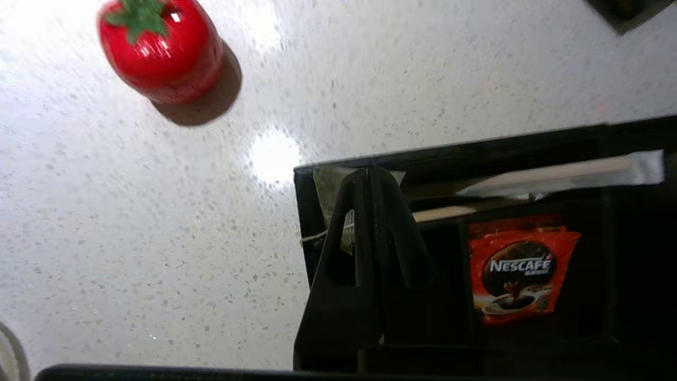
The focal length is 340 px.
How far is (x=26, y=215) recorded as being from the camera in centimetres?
25.8

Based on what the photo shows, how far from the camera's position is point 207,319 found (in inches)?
9.77

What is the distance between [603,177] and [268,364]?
9.47 inches

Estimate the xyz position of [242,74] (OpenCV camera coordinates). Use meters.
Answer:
(-0.077, -0.094, 0.267)

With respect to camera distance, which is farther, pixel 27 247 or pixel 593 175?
pixel 27 247

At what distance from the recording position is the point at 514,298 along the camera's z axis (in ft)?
0.680

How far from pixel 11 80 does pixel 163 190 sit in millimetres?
156

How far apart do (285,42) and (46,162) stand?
0.209 m

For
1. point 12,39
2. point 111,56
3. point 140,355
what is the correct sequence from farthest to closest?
point 12,39
point 140,355
point 111,56

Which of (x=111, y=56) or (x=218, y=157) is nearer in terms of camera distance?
(x=111, y=56)

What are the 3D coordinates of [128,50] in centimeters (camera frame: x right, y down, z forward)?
(-12.9, -8.7, 20.3)

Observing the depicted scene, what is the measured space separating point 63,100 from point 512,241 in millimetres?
343

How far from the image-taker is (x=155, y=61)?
206mm

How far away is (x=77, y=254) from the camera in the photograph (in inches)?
10.00

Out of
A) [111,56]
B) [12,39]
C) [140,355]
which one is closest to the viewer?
[111,56]

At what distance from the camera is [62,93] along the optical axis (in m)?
0.267

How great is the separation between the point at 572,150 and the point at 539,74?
0.391ft

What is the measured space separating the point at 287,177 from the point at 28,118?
212 mm

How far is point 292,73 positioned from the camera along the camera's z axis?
0.266 metres

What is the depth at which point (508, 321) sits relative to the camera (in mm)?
211

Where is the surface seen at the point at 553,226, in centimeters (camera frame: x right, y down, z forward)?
(12.2, 1.9, 19.3)

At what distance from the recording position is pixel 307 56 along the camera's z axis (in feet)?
0.878

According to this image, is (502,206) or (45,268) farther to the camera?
(45,268)
